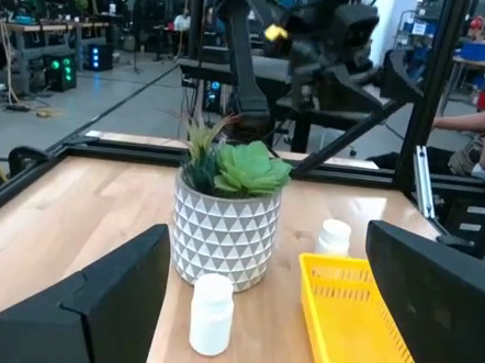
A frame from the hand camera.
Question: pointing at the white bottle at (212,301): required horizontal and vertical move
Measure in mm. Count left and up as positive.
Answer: [+30, -165]

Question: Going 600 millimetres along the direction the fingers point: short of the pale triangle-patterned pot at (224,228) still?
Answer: no

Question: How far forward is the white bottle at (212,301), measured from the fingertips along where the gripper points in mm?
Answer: 166

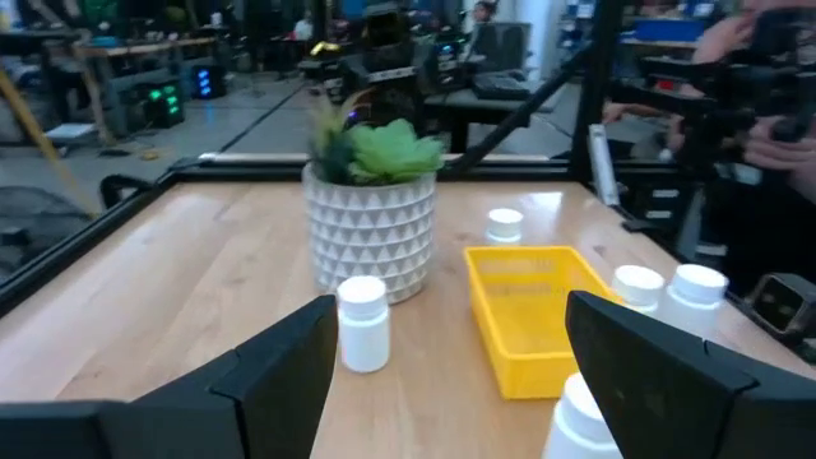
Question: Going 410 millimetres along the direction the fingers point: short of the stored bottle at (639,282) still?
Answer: no

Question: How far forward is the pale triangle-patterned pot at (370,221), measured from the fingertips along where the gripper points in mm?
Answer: 256

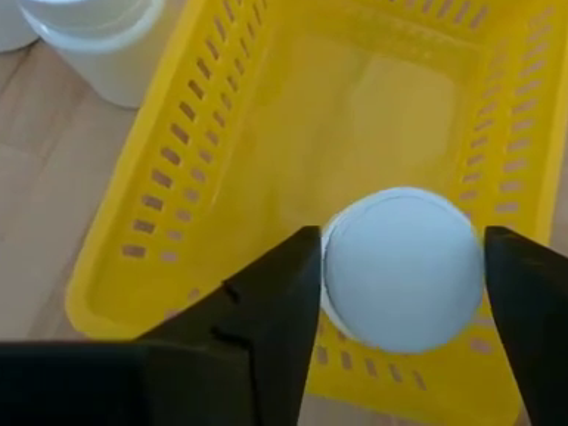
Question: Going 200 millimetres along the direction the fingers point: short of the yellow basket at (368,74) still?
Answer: no

